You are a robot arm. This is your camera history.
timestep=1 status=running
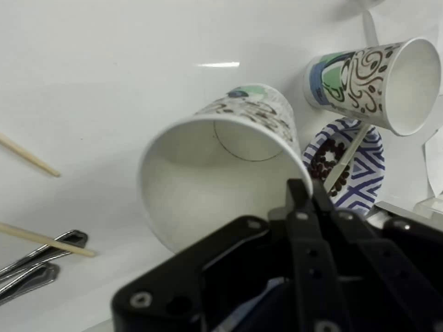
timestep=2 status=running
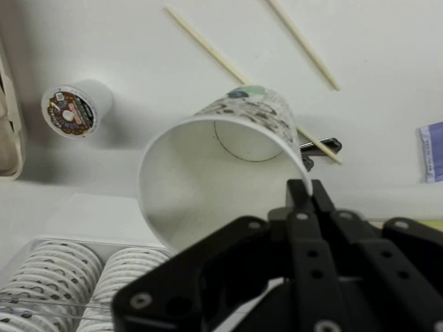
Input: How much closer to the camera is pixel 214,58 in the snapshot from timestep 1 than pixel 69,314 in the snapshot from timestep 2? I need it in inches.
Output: 2.0
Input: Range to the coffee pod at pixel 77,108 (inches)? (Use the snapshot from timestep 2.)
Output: 11.6
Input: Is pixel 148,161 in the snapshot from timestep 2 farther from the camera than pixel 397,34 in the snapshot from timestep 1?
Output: nope
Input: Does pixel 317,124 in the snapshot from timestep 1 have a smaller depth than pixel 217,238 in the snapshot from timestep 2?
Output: nope
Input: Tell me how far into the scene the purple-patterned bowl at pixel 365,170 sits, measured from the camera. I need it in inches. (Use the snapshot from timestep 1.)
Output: 17.2
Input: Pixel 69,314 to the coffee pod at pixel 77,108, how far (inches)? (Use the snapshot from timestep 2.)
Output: 8.6
